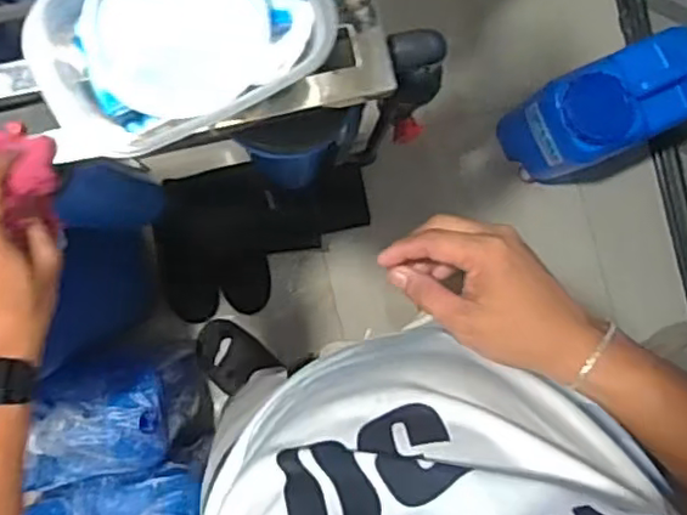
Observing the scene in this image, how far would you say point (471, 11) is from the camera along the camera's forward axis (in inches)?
67.53

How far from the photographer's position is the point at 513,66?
1681 mm

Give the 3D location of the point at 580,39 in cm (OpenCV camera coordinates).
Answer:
(54.8, -50.4, 161.7)

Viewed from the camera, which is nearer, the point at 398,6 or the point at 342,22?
the point at 342,22

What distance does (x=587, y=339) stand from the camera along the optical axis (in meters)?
0.476

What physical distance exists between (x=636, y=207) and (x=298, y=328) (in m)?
0.819

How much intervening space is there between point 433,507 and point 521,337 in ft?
0.482

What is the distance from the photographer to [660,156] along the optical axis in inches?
64.59

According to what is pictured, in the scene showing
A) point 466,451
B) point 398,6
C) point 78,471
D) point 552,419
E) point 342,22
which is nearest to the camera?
point 466,451

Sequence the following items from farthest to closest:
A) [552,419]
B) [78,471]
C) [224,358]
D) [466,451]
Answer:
1. [224,358]
2. [78,471]
3. [552,419]
4. [466,451]

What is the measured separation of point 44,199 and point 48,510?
81.5 centimetres

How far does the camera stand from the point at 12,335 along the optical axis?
1.628ft

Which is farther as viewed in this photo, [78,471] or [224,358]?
[224,358]

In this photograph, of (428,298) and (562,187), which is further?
(562,187)

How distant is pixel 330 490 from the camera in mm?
424

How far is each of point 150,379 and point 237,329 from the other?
0.345m

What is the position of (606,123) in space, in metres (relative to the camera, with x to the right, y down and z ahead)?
(0.461, -0.235, 1.239)

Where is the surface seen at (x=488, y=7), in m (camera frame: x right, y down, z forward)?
(0.348, -0.600, 1.684)

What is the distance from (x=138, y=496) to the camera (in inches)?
47.40

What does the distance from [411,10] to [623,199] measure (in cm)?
71.1

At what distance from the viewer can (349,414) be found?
478 millimetres

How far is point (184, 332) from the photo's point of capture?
4.937ft

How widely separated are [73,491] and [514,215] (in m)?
1.037
